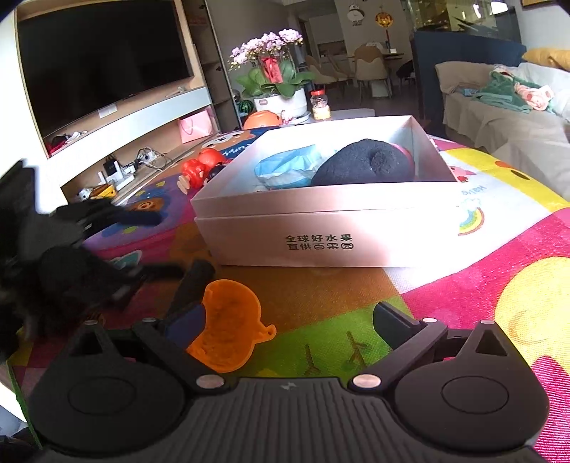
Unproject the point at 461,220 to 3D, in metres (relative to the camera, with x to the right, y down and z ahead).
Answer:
(0.160, -0.019, 0.207)

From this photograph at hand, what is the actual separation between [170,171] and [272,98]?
0.831m

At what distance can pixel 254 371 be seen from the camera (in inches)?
5.85

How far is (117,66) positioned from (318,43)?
424.6 cm

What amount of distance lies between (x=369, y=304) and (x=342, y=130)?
0.239 m

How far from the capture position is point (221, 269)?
236 millimetres

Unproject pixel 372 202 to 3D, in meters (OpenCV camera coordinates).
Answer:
(0.053, -0.024, 0.161)

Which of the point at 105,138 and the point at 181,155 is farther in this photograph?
the point at 181,155

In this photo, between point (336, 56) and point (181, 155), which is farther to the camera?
point (336, 56)

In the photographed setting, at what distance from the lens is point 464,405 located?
0.041 metres

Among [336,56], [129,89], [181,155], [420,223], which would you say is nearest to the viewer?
[420,223]

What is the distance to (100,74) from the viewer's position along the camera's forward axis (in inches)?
51.08

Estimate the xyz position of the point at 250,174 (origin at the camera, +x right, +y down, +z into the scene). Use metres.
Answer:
(-0.043, -0.075, 0.293)

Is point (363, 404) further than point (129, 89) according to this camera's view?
No

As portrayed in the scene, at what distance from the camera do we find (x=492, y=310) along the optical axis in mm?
133

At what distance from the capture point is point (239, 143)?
0.538 meters

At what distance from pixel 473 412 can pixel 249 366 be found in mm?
137

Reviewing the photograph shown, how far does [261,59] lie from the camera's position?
3.530 feet

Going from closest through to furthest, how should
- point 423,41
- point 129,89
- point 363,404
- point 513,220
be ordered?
point 363,404 → point 513,220 → point 423,41 → point 129,89

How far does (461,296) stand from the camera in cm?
15.1

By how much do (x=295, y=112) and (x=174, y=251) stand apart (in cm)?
105.2

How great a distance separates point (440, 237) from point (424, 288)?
3.7 cm

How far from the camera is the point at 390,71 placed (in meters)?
3.188
